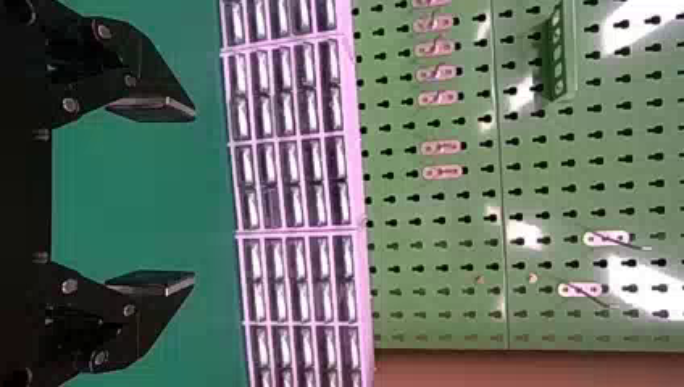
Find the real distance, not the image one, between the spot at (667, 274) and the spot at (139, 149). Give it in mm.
It's about 916 millimetres.
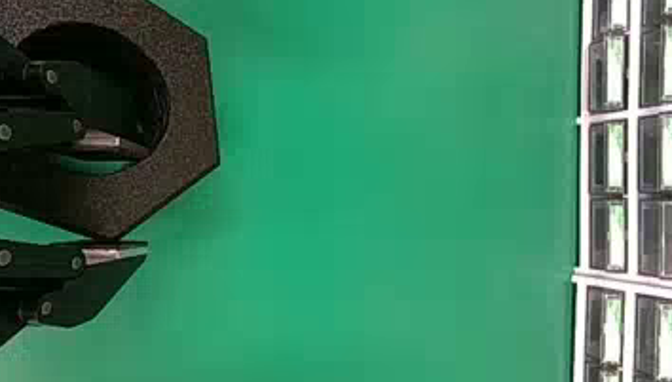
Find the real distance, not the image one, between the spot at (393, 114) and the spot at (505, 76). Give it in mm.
It's about 140 millimetres.
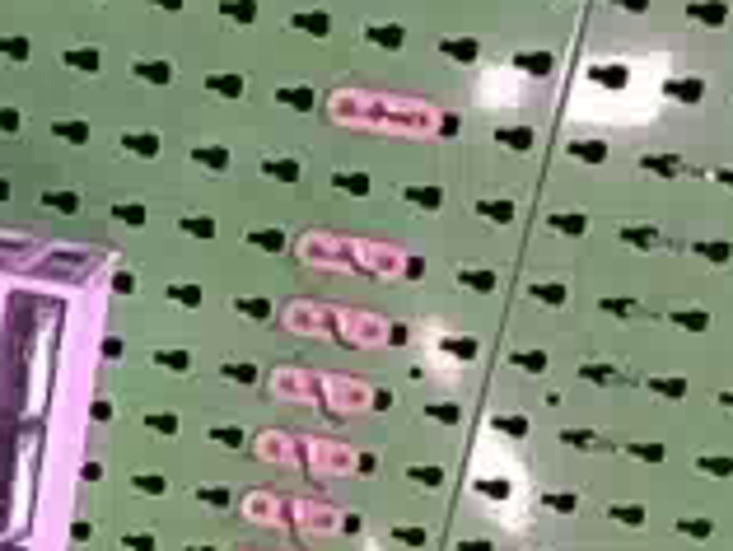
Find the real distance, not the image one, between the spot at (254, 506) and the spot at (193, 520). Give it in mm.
It's about 47 millimetres.
